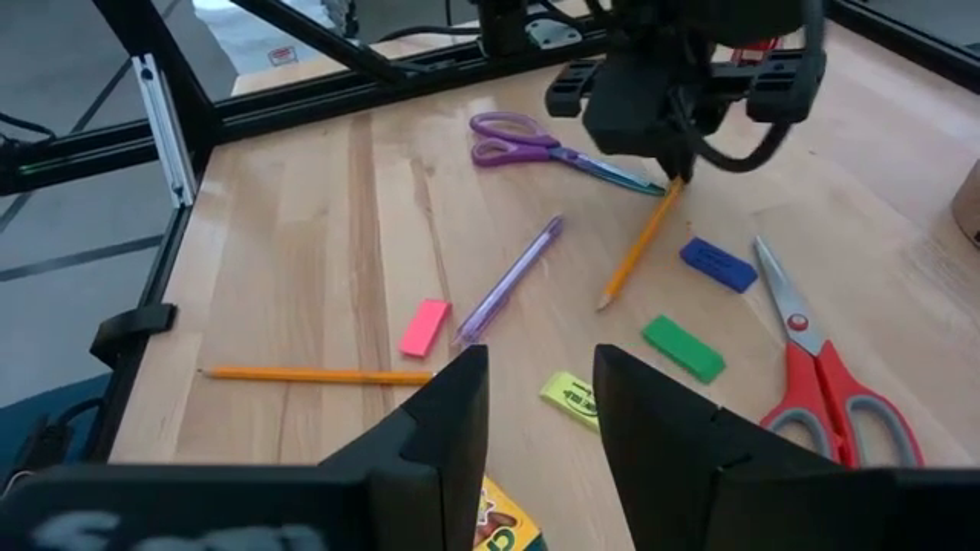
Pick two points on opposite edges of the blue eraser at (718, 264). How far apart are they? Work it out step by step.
Physical size ≈ 5.0 cm
Endpoints: (684, 246), (753, 283)
Size in the image = √((753 − 684)² + (283 − 246)²) = 78 px
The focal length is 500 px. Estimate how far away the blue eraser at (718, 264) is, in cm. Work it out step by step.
Distance = focal length × physical size ÷ size in the image = 500 × 5.0 ÷ 78 = 32.1 cm
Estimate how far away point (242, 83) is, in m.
0.647
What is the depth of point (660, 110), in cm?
28.7
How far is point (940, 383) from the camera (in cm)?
26.7
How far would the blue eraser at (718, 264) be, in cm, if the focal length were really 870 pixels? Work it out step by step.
Distance = focal length × physical size ÷ size in the image = 870 × 5.0 ÷ 78 = 55.8 cm
